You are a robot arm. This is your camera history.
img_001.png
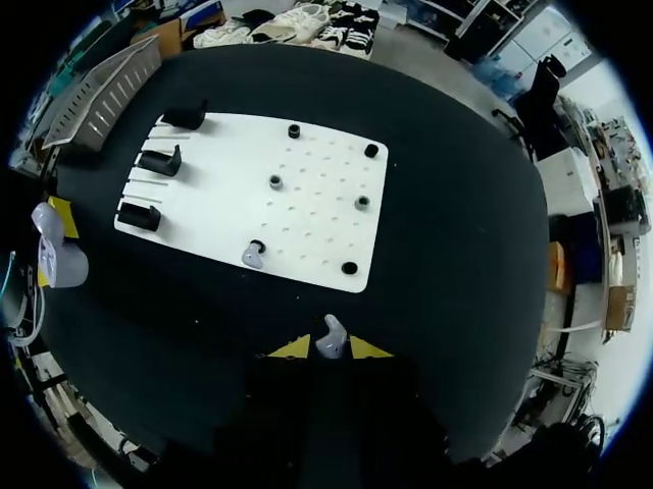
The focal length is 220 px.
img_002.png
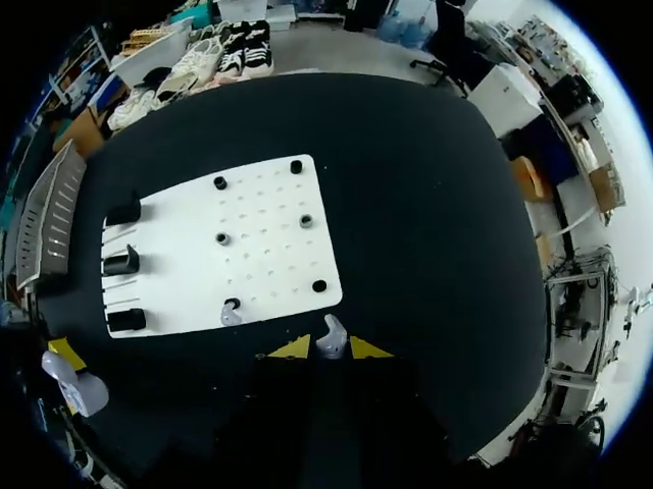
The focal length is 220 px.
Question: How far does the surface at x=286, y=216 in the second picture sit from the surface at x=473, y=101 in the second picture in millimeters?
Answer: 2199

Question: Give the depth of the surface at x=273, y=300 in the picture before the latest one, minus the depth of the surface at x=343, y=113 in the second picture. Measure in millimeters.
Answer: -55

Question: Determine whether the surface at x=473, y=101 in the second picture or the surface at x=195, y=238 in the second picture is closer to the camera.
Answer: surface at x=195, y=238 in the second picture

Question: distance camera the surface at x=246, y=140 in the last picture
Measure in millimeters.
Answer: 218

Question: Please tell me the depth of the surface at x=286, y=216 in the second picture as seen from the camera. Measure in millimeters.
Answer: 200

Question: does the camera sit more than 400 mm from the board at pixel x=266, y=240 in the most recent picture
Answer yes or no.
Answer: no

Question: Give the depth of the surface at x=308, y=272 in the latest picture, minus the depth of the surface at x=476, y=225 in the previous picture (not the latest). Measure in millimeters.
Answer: -31

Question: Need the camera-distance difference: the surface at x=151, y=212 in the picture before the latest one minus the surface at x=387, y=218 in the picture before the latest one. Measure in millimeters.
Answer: -73

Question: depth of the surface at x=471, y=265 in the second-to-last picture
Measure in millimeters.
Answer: 219

